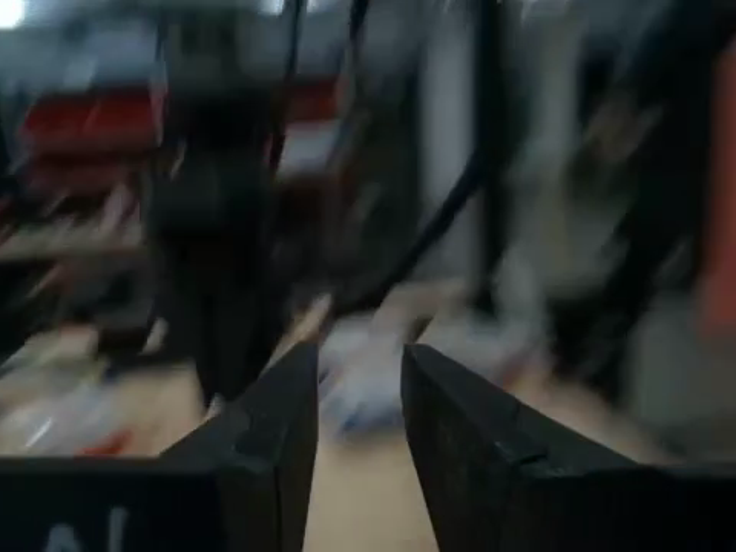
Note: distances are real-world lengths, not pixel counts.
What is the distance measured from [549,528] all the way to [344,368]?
54.5 centimetres

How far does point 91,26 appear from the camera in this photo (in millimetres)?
3207

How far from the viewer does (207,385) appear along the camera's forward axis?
0.847ft

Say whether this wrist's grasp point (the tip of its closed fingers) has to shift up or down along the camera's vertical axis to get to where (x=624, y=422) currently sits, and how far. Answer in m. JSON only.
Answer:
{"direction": "down", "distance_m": 0.127}

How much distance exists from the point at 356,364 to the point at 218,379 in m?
0.342

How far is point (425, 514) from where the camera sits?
0.408 m

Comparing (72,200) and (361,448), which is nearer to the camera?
(361,448)

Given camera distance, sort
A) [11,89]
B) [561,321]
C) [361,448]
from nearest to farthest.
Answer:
[361,448], [561,321], [11,89]

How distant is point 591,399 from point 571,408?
0.032 metres

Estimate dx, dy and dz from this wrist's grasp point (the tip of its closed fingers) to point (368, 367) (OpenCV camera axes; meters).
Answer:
(0.000, 0.085, 0.467)

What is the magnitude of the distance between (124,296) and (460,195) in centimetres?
50.8

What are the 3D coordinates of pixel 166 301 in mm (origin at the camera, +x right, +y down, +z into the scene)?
(-113, 14, 267)

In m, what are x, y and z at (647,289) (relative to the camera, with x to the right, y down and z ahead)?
(0.431, 0.021, 0.808)

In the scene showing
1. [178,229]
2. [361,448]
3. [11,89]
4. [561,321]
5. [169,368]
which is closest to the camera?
[178,229]

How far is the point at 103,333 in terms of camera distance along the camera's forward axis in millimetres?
288

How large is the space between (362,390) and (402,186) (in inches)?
109.44

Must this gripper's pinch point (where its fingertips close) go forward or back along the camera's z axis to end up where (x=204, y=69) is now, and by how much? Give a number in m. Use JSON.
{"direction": "forward", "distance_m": 0.155}

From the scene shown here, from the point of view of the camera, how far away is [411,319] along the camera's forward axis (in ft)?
2.552

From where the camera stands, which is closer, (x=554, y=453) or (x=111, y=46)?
(x=554, y=453)

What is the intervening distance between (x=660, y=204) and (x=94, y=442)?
842mm

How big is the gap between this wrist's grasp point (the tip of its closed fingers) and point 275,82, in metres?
0.219

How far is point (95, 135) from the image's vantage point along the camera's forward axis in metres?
3.212

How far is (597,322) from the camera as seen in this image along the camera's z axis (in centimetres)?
79.1

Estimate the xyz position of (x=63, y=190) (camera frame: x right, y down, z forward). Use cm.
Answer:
(-209.2, -58.6, 322.6)

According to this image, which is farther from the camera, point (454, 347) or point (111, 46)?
point (111, 46)

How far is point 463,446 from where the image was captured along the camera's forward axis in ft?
0.242

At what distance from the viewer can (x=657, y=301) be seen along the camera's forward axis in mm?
814
